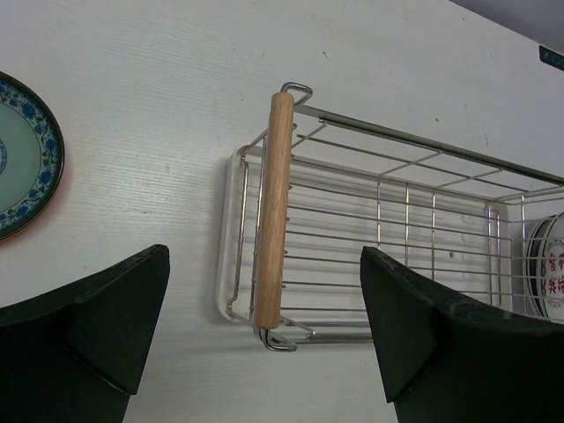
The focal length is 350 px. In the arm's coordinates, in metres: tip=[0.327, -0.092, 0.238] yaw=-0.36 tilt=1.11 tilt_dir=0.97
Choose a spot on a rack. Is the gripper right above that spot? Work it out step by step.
Rack: pixel (328, 184)
Spot straight below the gripper: (178, 264)
Offset right in the picture ~ 0.175 m
Offset up in the picture ~ 0.100 m
Picture right, in the arm's axes = (cos(yaw), sin(yaw)) = (cos(-0.36), sin(-0.36)) = (0.936, -0.352)
Picture up, in the arm's axes = (-sin(yaw), cos(yaw)) = (0.352, 0.936)
Move = offset right * picture right + offset up * picture up = 0.175 * (0.936, -0.352) + 0.100 * (0.352, 0.936) = (0.199, 0.032) m
Goal = tip + move = (0.327, -0.092) + (0.199, 0.032) = (0.526, -0.060) m
Distance to move = sqrt(0.199**2 + 0.032**2) = 0.202 m
Lined up (within 0.02 m)? 0.202 >= 0.02, so no
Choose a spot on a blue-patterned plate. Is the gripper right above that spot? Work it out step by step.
Blue-patterned plate: pixel (32, 147)
Spot straight below the gripper: (178, 264)
Offset right in the picture ~ -0.132 m
Offset up in the picture ~ 0.099 m
Picture right, in the arm's axes = (cos(yaw), sin(yaw)) = (cos(-0.36), sin(-0.36)) = (0.936, -0.352)
Picture up, in the arm's axes = (-sin(yaw), cos(yaw)) = (0.352, 0.936)
Move = offset right * picture right + offset up * picture up = -0.132 * (0.936, -0.352) + 0.099 * (0.352, 0.936) = (-0.089, 0.139) m
Goal = tip + move = (0.327, -0.092) + (-0.089, 0.139) = (0.238, 0.047) m
Distance to move = sqrt((-0.089)**2 + 0.139**2) = 0.165 m
Lined up (within 0.02 m)? 0.165 >= 0.02, so no
